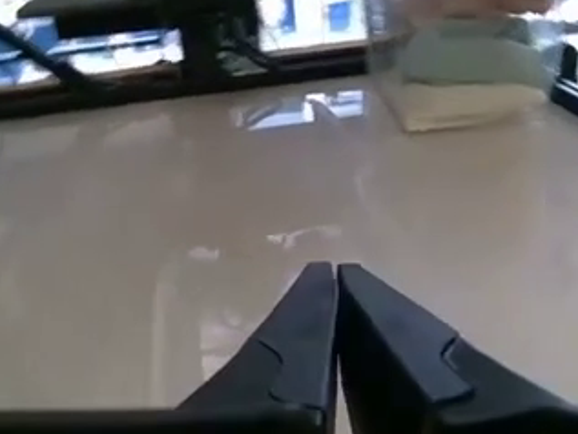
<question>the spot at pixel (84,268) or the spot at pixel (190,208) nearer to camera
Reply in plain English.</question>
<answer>The spot at pixel (84,268), by the look of it.</answer>
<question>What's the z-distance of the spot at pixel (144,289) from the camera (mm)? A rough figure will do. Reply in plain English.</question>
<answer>Somewhere near 389 millimeters.</answer>
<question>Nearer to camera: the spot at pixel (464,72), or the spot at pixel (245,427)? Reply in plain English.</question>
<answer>The nearer one is the spot at pixel (245,427).</answer>
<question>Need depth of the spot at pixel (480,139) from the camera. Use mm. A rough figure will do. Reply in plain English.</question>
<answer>551 millimeters, roughly.</answer>
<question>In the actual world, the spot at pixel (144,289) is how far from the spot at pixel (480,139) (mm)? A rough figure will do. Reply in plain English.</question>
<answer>It comes to 340 millimeters.</answer>
